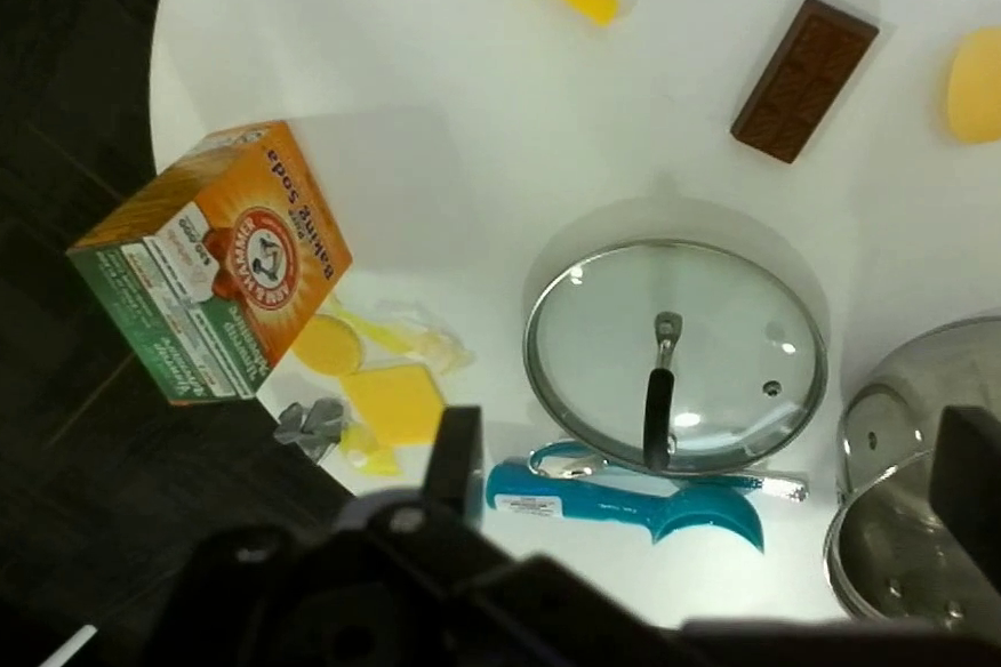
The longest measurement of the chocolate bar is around 7 centimetres.
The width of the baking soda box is 12 centimetres.
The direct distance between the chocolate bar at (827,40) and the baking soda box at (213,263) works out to 28 centimetres.
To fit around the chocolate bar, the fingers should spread 3 centimetres.
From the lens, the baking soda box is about 37 centimetres away.
